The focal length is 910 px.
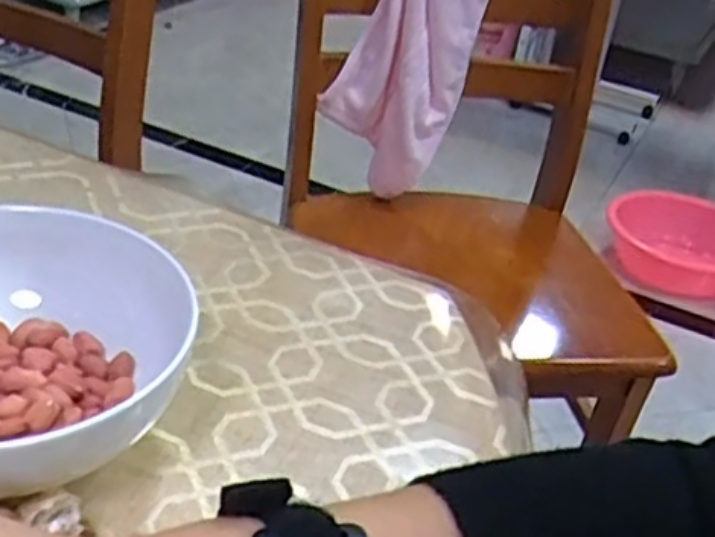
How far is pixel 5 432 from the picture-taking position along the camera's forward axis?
0.330 m

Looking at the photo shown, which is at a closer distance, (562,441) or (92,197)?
(92,197)

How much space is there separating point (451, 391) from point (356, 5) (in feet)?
2.639

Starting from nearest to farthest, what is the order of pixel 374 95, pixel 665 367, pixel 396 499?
pixel 396 499 → pixel 665 367 → pixel 374 95

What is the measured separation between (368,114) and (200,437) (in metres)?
0.857

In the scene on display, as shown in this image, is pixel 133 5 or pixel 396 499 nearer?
pixel 396 499

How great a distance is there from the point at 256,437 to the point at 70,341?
9.4 cm

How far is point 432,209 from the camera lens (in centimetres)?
125.4

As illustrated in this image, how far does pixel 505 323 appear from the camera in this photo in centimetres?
119.8

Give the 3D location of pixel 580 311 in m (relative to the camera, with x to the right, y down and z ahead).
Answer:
(0.276, 0.054, 1.145)

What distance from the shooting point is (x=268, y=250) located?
0.525 meters

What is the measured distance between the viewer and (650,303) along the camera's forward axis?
2.045 meters

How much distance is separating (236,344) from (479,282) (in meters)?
0.762

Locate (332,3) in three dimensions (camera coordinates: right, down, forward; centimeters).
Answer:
(-3.3, -33.2, 116.3)

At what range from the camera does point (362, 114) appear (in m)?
1.198

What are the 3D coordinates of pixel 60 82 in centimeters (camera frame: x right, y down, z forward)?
(-81.0, -50.4, 245.5)

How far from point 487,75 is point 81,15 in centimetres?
172.6

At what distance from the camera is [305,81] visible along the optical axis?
46.66 inches

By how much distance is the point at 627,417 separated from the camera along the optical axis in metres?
1.157

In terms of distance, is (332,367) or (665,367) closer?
(332,367)

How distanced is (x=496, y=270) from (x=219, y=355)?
768 millimetres

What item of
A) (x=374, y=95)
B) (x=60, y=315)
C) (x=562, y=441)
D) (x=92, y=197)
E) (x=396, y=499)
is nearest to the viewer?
(x=396, y=499)

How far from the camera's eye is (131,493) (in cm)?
35.8
